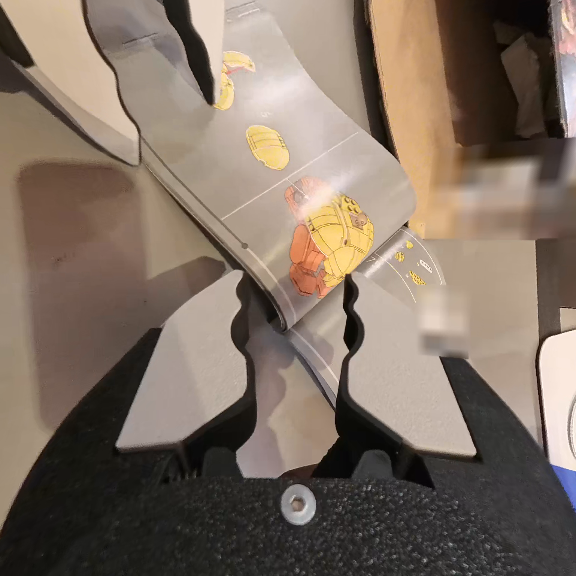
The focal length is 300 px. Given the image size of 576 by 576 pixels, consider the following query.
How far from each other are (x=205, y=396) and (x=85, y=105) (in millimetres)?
120

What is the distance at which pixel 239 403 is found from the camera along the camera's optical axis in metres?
0.07

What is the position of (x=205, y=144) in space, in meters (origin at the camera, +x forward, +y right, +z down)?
(0.168, -0.044, -0.078)

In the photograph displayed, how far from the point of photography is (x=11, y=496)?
5.12 inches

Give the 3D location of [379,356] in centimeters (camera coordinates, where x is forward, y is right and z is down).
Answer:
(8.3, 2.6, 1.9)

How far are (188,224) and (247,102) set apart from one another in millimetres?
82

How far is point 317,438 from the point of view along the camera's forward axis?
193 millimetres

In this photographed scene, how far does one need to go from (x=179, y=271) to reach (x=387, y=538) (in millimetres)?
149

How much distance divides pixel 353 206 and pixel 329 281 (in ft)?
0.16

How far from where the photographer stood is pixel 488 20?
0.31 m

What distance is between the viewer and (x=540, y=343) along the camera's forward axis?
315mm

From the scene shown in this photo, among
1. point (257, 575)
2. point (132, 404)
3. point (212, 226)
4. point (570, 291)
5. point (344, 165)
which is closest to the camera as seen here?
point (257, 575)

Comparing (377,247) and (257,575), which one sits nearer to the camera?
(257,575)

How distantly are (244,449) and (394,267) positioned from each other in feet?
0.48

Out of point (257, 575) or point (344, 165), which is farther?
point (344, 165)

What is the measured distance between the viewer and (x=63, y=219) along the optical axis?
0.478ft

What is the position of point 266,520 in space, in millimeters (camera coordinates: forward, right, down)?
(47, -3, 37)

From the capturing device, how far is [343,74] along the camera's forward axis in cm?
22.6

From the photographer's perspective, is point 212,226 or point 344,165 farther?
point 344,165

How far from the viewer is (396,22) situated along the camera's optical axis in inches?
9.88

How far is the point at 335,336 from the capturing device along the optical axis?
0.18 m

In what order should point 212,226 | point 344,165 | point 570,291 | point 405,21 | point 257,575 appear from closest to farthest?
1. point 257,575
2. point 212,226
3. point 344,165
4. point 405,21
5. point 570,291

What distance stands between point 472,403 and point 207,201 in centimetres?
14.4
